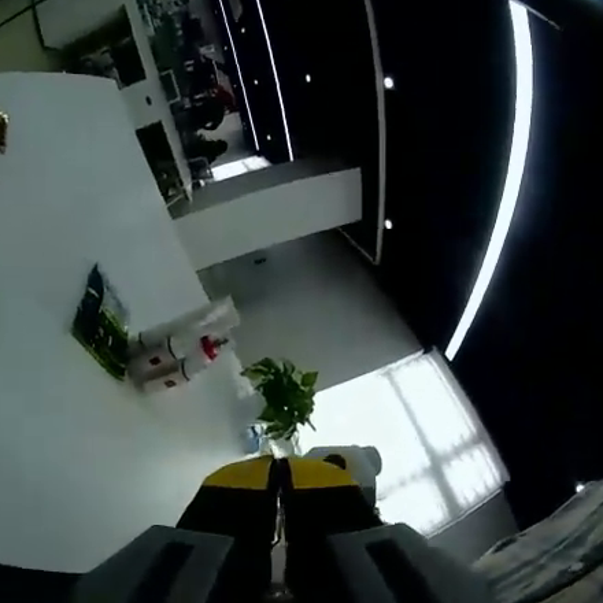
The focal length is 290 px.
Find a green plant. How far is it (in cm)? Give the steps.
Pixel: (285, 387)
Opposite edges: (275, 360), (298, 424)
Span in the image = sqrt((298 - 275)^2 + (424 - 360)^2) = 68 px
Real span: about 31.2 cm
Depth = focal length * real span / span in the image = 290 * 31.2 / 68 = 133.1 cm
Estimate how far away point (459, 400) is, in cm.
241.8
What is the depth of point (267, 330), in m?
3.21
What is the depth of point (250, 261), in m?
3.91
